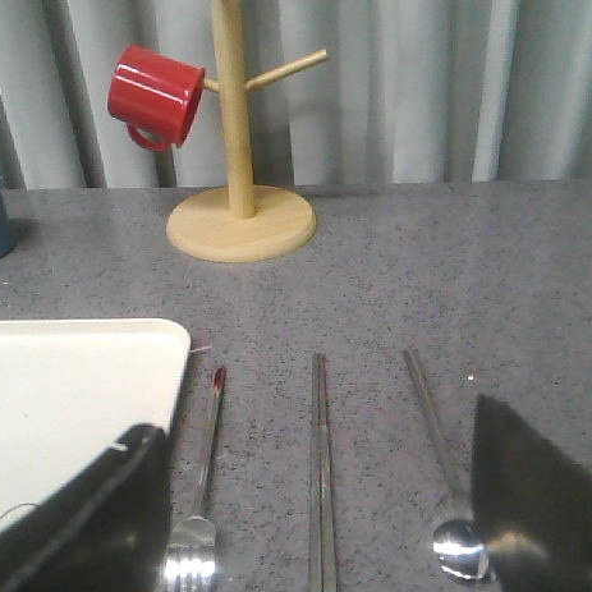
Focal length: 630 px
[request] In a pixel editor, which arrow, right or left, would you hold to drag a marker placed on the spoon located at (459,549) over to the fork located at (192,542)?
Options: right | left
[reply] left
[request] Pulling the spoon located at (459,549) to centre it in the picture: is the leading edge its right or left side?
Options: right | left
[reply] left
